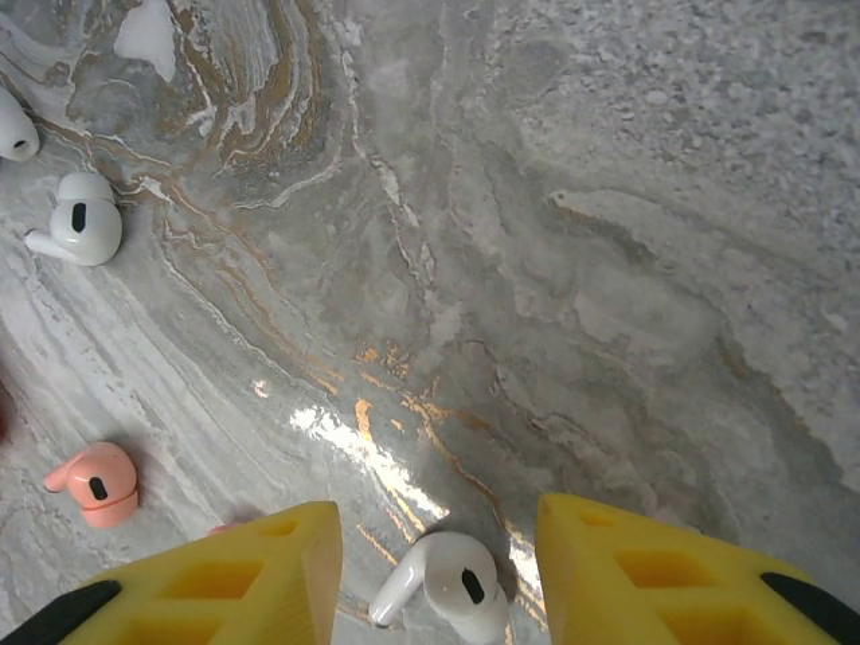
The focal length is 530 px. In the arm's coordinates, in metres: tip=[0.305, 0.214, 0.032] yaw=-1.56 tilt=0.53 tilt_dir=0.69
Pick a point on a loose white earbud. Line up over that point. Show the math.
Loose white earbud: pixel (450, 581)
Spot straight below the gripper: (467, 486)
Gap right in the image: about 0.001 m
Gap up in the image: about -0.014 m
Image right, in the arm's axes = (cos(yaw), sin(yaw)) = (cos(-1.56), sin(-1.56)) = (0.011, -1.000)
Image up, in the arm's axes = (-sin(yaw), cos(yaw)) = (1.000, 0.011)
Move = gap right * image right + gap up * image up = 0.001 * (0.011, -1.000) + (-0.014) * (1.000, 0.011) = (-0.014, -0.001) m
Target = tip + move = (0.305, 0.214) + (-0.014, -0.001) = (0.291, 0.213) m
Length of the move = sqrt((-0.014)^2 + (-0.001)^2) = 0.014 m
Lined up before moving (within 0.02 m)? 0.014 < 0.02, so yes
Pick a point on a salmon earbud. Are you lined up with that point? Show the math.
Salmon earbud: pixel (94, 481)
Spot straight below the gripper: (467, 486)
Gap right in the image: about -0.095 m
Gap up in the image: about -0.004 m
Image right, in the arm's axes = (cos(yaw), sin(yaw)) = (cos(-1.56), sin(-1.56)) = (0.011, -1.000)
Image up, in the arm's axes = (-sin(yaw), cos(yaw)) = (1.000, 0.011)
Move = gap right * image right + gap up * image up = -0.095 * (0.011, -1.000) + (-0.004) * (1.000, 0.011) = (-0.005, 0.095) m
Target = tip + move = (0.305, 0.214) + (-0.005, 0.095) = (0.300, 0.309) m
Length of the move = sqrt((-0.005)^2 + 0.095^2) = 0.095 m
Lined up (within 0.02 m)? 0.095 >= 0.02, so no
